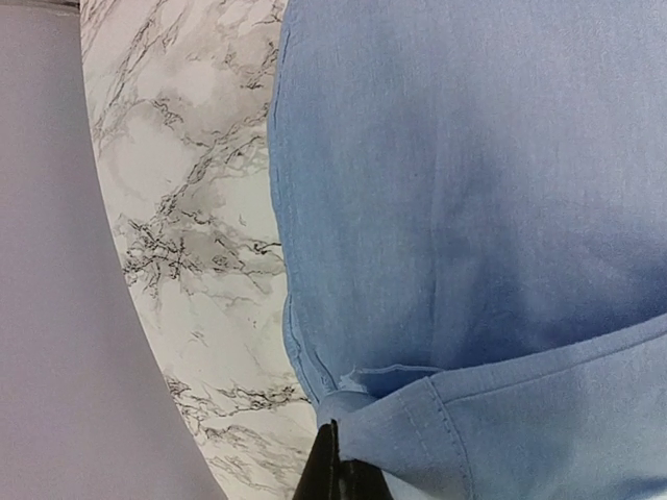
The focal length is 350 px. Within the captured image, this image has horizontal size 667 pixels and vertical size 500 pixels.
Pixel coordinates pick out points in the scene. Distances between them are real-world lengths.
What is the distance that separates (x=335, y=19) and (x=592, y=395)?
0.201m

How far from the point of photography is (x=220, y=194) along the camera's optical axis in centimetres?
20.7

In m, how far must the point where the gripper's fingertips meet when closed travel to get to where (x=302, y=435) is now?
0.157

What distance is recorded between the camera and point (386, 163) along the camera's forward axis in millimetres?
151

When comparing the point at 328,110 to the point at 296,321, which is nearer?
the point at 328,110

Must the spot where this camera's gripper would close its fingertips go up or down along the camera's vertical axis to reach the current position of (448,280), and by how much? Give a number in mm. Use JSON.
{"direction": "up", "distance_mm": 43}

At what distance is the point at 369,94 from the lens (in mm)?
146

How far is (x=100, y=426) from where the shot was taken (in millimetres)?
267

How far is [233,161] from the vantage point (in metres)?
0.197

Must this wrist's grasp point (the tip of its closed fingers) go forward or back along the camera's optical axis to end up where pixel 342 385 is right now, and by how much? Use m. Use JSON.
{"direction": "forward", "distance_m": 0.087}

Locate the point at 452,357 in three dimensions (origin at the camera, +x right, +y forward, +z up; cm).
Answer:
(5.2, 15.3, -4.7)

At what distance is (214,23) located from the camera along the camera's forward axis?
18.0 cm

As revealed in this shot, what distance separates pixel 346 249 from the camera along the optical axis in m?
0.167

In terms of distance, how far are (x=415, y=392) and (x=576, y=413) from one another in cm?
7.6

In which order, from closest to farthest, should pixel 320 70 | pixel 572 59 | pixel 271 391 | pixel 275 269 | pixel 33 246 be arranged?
pixel 572 59, pixel 320 70, pixel 275 269, pixel 271 391, pixel 33 246

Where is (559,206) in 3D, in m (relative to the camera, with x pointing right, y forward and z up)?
(0.087, 0.120, 0.020)

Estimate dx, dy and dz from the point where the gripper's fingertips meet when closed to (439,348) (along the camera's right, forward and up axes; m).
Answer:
(0.045, 0.063, 0.011)

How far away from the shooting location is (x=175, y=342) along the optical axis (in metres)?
0.271

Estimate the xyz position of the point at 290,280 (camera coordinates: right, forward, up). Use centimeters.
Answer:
(-2.7, 18.7, -1.3)

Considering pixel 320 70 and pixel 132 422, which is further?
pixel 132 422

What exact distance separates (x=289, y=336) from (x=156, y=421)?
240 millimetres

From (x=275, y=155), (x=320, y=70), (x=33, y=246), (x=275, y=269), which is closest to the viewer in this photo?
(x=320, y=70)

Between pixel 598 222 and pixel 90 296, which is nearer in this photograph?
pixel 598 222

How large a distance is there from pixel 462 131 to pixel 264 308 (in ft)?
0.495

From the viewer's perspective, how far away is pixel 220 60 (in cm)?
18.5

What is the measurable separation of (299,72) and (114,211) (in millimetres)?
225

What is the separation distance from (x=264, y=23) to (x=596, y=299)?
8.54 inches
